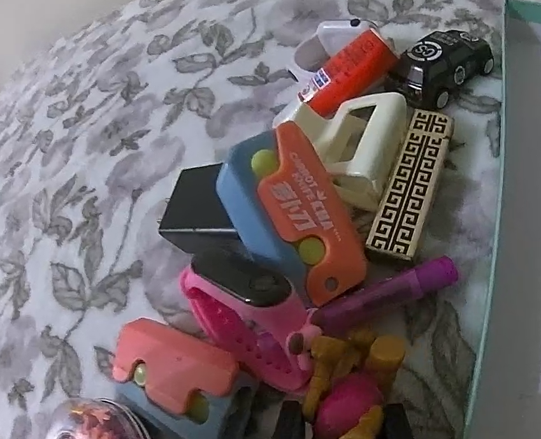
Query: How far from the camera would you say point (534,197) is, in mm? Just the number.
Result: 146
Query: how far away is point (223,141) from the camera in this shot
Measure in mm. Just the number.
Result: 239
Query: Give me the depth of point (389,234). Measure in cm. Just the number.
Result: 15.1
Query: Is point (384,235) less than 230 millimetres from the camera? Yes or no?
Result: Yes
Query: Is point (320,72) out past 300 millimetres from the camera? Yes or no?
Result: No
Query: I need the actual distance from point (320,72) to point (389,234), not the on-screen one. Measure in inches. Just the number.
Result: 3.8
